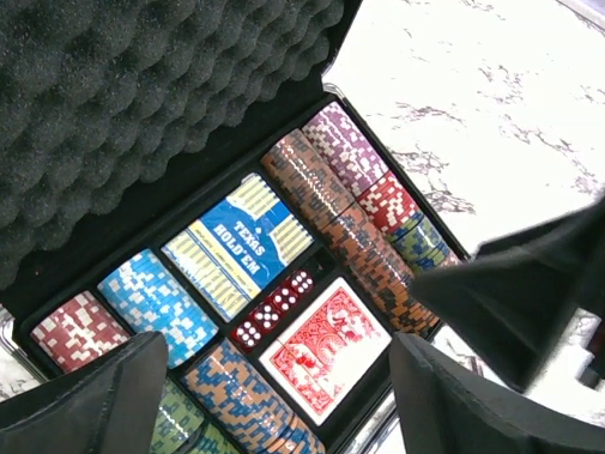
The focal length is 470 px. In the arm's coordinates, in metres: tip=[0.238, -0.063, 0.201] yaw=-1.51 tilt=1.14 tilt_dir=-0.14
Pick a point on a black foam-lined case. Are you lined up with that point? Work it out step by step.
Black foam-lined case: at (85, 120)
Going straight down, the gripper lands at: (185, 367)
Gap right in the image ≈ -0.067 m
Gap up in the image ≈ 0.104 m
Image right, in the arm's axes = (cos(yaw), sin(yaw)) = (cos(-1.51), sin(-1.51)) = (0.061, -0.998)
Image up, in the arm's axes = (-sin(yaw), cos(yaw)) = (0.998, 0.061)
Move = gap right * image right + gap up * image up = -0.067 * (0.061, -0.998) + 0.104 * (0.998, 0.061) = (0.100, 0.073) m
New position = tip + move = (0.238, -0.063) + (0.100, 0.073) = (0.338, 0.010) m
Length of the move = sqrt(0.100^2 + 0.073^2) = 0.124 m
Lined up (within 0.02 m)? 0.124 >= 0.02, so no
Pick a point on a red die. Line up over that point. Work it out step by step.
Red die: at (248, 333)
Going straight down, the gripper lands at: (185, 367)
Gap right in the image ≈ 0.042 m
Gap up in the image ≈ 0.025 m
Image right, in the arm's axes = (cos(yaw), sin(yaw)) = (cos(-1.51), sin(-1.51)) = (0.061, -0.998)
Image up, in the arm's axes = (-sin(yaw), cos(yaw)) = (0.998, 0.061)
Move = gap right * image right + gap up * image up = 0.042 * (0.061, -0.998) + 0.025 * (0.998, 0.061) = (0.028, -0.040) m
New position = tip + move = (0.238, -0.063) + (0.028, -0.040) = (0.266, -0.103) m
Length of the move = sqrt(0.028^2 + (-0.040)^2) = 0.049 m
Lined up already (within 0.02 m)? 0.049 >= 0.02, so no
